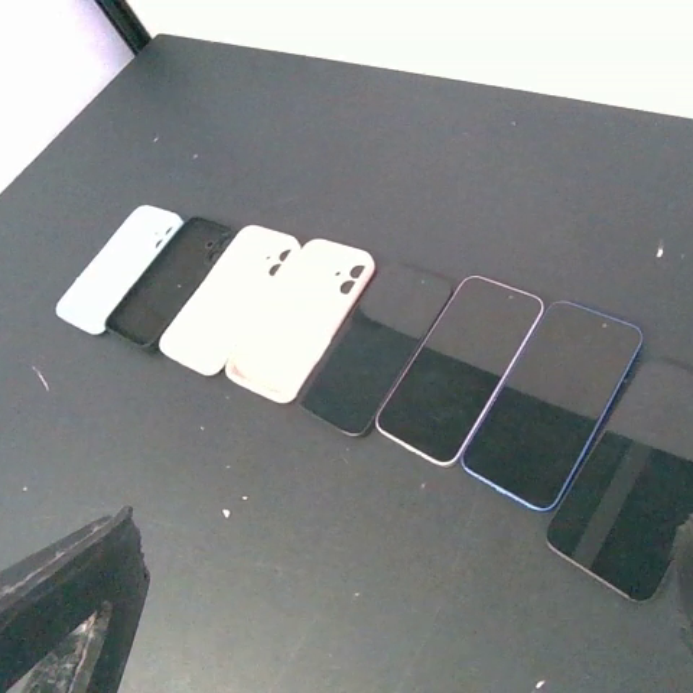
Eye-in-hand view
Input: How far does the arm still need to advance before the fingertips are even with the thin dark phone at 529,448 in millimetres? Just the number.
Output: 243
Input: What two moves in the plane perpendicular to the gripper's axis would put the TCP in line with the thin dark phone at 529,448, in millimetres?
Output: 85 to the right, then 155 down
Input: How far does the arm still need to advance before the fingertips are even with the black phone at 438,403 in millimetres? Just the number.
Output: 285
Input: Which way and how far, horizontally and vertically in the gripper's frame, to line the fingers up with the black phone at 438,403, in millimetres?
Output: 25 to the right, then 146 down
